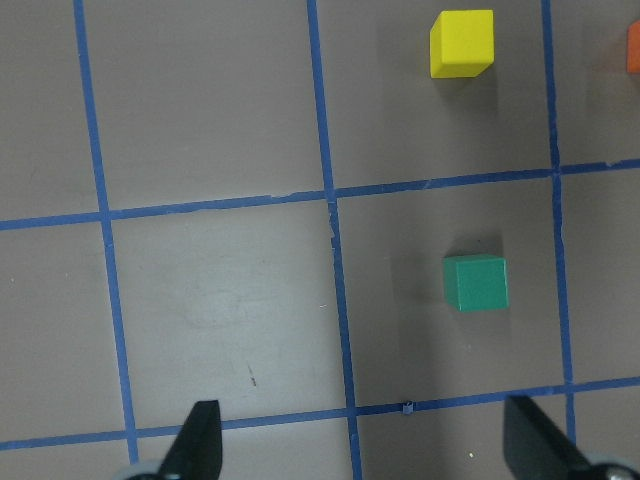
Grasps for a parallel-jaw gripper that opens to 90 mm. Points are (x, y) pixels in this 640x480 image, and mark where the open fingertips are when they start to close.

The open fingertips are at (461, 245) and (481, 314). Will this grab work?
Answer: Yes

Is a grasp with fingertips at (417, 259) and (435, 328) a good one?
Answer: No

